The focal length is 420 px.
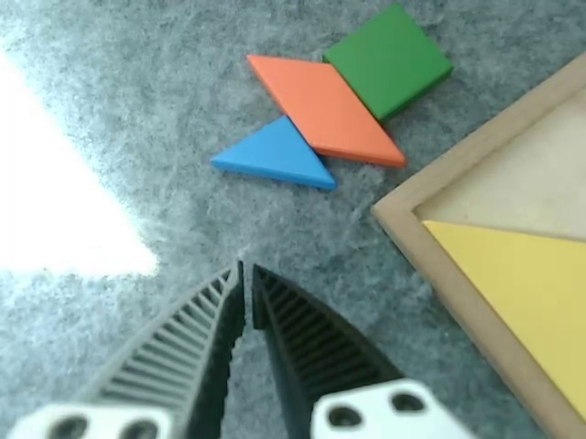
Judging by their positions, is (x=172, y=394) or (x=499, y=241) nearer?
(x=172, y=394)

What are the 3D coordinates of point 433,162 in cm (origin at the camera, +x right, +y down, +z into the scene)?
(5.0, -1.8, 14.0)

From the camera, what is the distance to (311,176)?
0.137 meters

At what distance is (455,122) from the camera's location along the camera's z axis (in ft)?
0.486

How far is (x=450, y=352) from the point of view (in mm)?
132

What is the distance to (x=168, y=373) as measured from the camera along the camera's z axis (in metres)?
0.084

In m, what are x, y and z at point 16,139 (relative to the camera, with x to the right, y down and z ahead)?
(-0.097, -0.027, 0.152)

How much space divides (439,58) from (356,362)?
10.9cm

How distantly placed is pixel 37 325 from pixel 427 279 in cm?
12.8

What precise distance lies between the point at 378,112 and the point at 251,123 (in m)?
0.045

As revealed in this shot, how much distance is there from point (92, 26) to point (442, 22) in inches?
5.29

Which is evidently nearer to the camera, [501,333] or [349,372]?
[349,372]

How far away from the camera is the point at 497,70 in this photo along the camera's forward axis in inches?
5.96

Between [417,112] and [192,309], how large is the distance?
0.103 metres

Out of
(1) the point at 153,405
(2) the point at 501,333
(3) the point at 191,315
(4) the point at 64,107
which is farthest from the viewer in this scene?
(4) the point at 64,107

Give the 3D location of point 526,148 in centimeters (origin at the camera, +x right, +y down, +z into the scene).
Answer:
(8.1, -2.2, 14.0)

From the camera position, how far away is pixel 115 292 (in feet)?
0.454

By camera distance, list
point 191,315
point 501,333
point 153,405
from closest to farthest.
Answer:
point 153,405, point 191,315, point 501,333

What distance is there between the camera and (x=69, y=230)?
143 mm

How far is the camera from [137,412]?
0.071 m

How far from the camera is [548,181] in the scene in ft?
0.452
